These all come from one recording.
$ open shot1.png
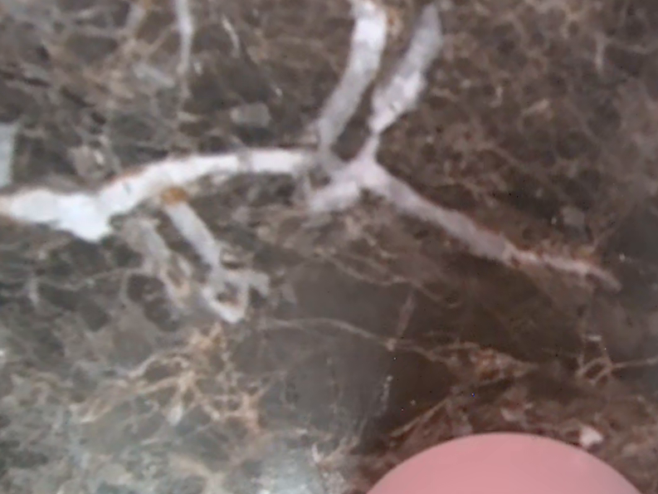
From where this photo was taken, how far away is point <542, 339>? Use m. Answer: about 0.090 metres
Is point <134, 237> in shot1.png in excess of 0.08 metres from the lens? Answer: yes
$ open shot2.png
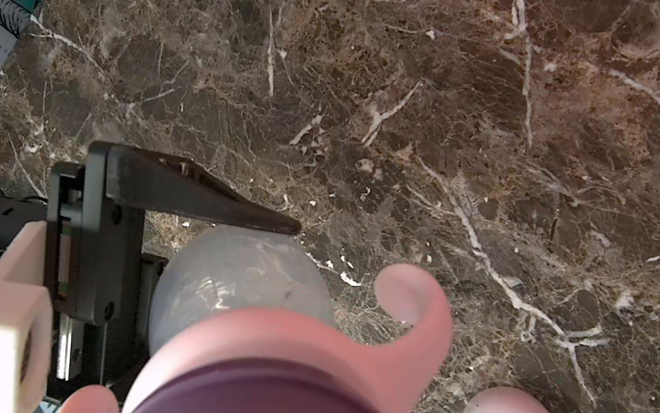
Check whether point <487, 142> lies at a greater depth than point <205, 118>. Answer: no
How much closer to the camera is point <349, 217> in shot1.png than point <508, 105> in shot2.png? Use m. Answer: 0.312 metres
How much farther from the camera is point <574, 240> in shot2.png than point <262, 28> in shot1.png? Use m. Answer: 0.282 metres
